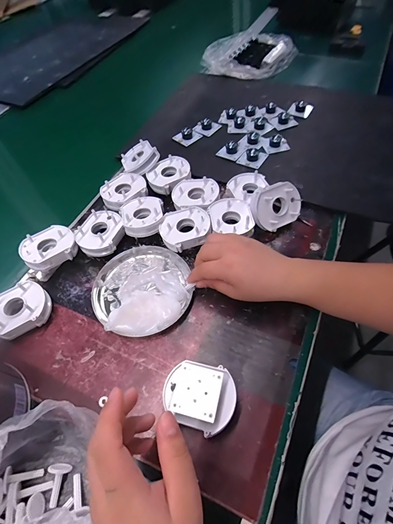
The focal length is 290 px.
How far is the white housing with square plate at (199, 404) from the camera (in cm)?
29.0
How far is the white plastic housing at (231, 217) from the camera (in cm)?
40.9
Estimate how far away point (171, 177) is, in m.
0.461
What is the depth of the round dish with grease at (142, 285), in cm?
37.5
